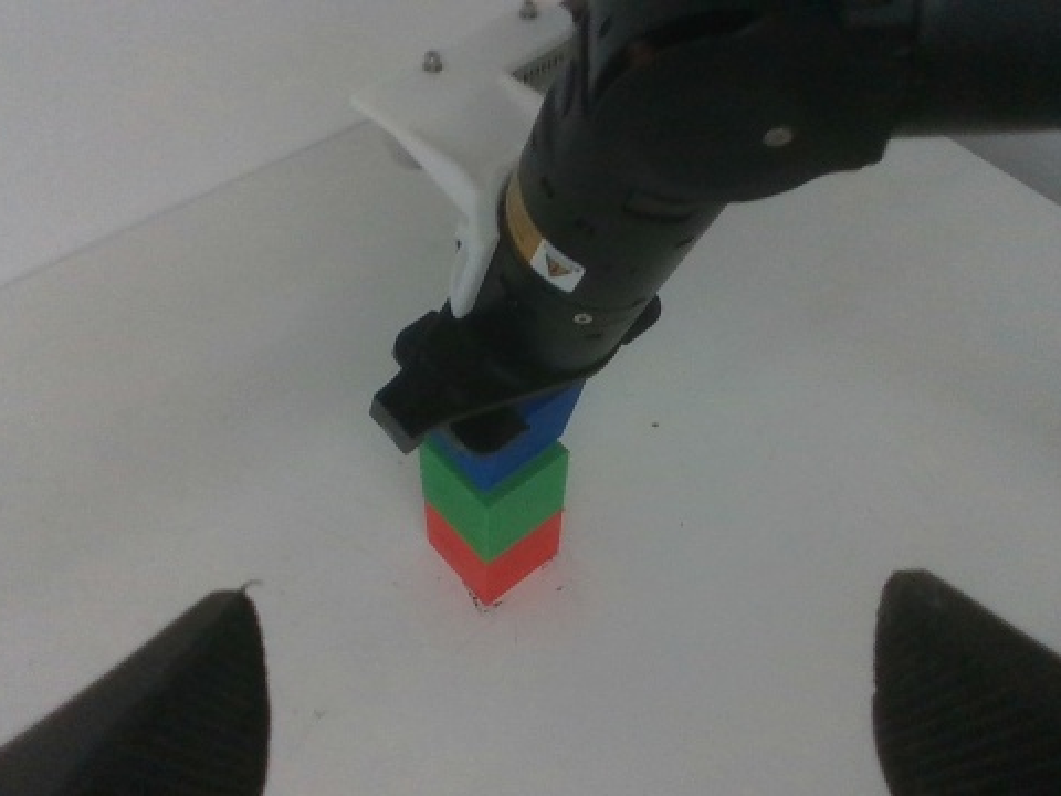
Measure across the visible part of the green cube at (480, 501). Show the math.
True size ≈ 6.5 cm
Endpoints: (427, 501), (562, 501)
Apparent size = 562 - 427 = 135 px
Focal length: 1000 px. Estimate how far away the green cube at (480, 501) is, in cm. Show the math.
Depth = focal length × true size / apparent size = 1000 × 6.5 / 135 = 48.1 cm
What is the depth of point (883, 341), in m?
0.621
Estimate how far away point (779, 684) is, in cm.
49.3
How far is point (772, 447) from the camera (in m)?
0.575
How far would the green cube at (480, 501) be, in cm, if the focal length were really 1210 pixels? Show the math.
Depth = focal length × true size / apparent size = 1210 × 6.5 / 135 = 58.3 cm
